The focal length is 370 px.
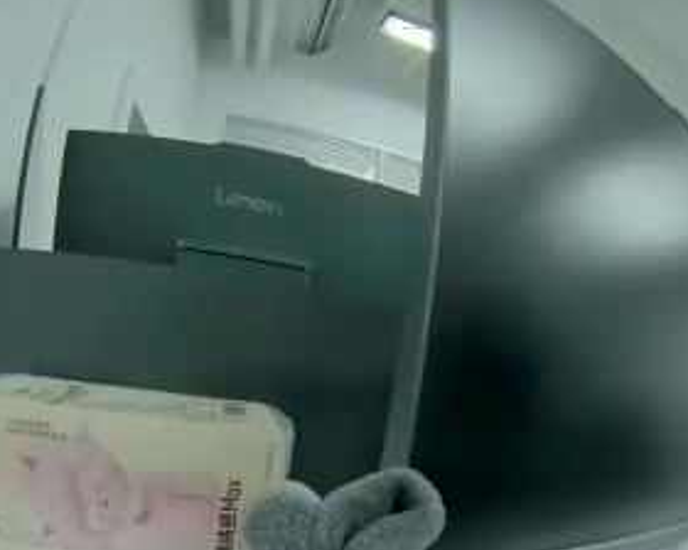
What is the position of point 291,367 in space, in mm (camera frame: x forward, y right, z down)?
(371, -54, 93)

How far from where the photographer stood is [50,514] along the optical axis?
0.672ft

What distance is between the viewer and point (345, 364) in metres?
0.387

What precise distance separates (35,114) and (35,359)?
31.7 centimetres

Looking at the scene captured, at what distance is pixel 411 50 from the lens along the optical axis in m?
3.004

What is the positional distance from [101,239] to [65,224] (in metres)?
0.059

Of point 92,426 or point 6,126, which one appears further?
point 6,126

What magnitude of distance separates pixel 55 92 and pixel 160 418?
1107 mm

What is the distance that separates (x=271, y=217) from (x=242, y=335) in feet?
0.717

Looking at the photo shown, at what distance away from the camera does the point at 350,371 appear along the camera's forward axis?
15.27 inches

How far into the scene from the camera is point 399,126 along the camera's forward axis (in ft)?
10.040

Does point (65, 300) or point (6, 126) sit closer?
point (65, 300)

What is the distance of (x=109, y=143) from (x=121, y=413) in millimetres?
398

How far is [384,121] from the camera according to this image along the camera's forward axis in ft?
9.938

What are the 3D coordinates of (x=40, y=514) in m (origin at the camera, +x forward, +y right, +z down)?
(0.202, -0.252, 0.180)

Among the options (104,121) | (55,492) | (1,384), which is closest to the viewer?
(55,492)

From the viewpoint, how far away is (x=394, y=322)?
0.407m

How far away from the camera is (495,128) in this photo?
16.8cm

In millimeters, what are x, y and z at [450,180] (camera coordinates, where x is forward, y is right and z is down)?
(156, 43, -40)

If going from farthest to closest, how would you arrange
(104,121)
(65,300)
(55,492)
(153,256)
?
(104,121) → (153,256) → (65,300) → (55,492)

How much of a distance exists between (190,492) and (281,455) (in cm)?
8.2

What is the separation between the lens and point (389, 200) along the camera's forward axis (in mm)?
583
